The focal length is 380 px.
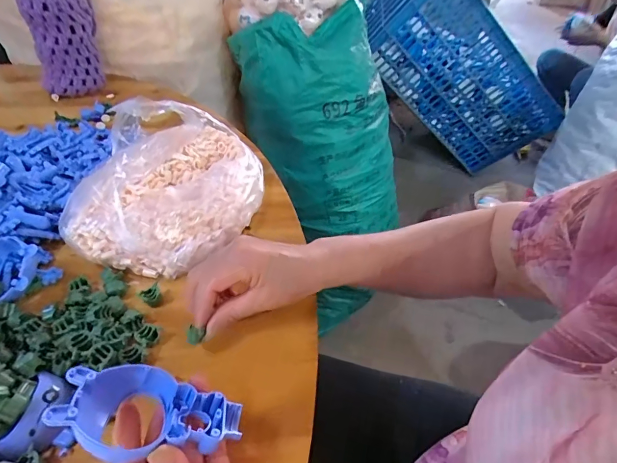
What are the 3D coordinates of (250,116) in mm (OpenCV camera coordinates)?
(-130, -258, 849)

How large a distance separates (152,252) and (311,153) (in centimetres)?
55.2

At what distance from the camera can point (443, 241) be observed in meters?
0.372

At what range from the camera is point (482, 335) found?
1.173 meters

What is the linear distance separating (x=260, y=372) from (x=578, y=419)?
209 millimetres

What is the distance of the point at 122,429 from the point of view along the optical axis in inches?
9.26

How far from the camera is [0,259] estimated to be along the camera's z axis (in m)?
0.357

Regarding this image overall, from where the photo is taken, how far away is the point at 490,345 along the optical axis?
117.0 centimetres

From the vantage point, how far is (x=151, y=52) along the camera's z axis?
744 millimetres

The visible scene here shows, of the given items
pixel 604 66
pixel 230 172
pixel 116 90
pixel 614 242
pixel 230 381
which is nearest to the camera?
pixel 614 242

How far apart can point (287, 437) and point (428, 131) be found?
162.4cm

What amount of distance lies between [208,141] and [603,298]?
41.3cm

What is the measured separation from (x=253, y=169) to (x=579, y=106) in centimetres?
130.1

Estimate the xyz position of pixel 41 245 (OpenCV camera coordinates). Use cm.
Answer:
(-27.9, 1.5, 39.7)

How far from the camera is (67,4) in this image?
0.586 m

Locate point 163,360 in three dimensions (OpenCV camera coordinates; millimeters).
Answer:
(-120, 107, 314)

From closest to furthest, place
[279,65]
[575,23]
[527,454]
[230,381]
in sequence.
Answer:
[527,454]
[230,381]
[279,65]
[575,23]

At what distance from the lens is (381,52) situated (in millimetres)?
1522

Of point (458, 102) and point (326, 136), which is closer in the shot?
point (326, 136)

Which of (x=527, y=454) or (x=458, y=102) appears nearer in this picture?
(x=527, y=454)

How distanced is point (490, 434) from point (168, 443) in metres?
0.192

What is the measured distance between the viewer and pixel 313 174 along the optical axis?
2.874ft

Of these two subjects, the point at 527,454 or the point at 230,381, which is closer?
the point at 527,454
